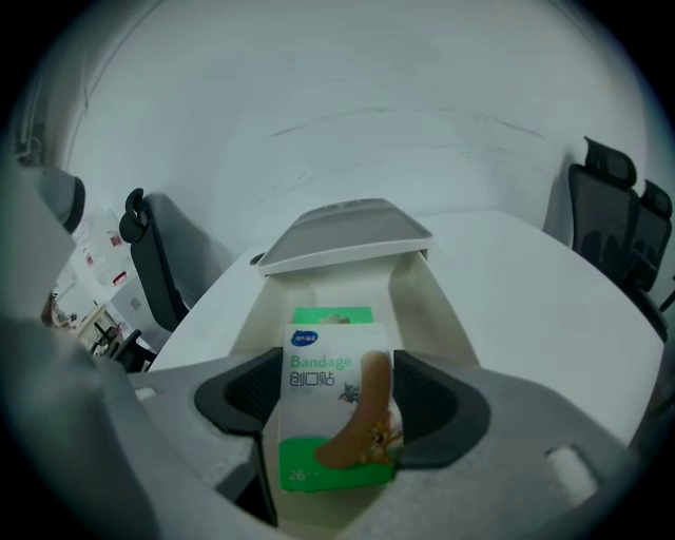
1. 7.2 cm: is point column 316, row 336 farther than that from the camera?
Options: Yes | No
Yes
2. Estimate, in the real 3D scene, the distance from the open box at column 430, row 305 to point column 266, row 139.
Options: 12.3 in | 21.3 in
21.3 in
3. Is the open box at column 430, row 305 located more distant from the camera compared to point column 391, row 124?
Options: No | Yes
No
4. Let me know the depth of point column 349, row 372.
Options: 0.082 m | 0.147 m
0.082 m
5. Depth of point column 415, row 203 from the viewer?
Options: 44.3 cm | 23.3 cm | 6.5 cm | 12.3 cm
44.3 cm
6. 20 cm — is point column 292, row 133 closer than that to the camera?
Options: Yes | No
No
